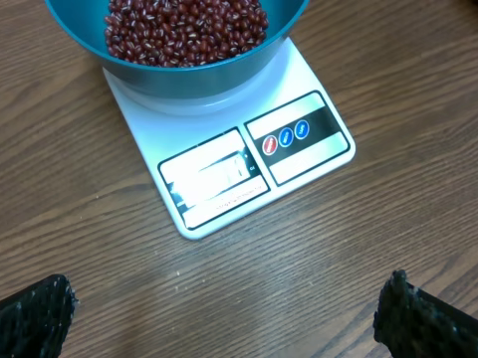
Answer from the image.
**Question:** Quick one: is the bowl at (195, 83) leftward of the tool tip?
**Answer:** Yes

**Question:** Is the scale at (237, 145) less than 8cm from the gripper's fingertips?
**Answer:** No

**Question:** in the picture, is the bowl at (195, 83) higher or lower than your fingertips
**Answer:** Higher

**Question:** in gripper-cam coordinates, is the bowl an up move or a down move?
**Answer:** up

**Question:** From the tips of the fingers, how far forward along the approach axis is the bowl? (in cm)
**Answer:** 12.4

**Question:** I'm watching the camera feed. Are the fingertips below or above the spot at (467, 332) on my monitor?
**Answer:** Above

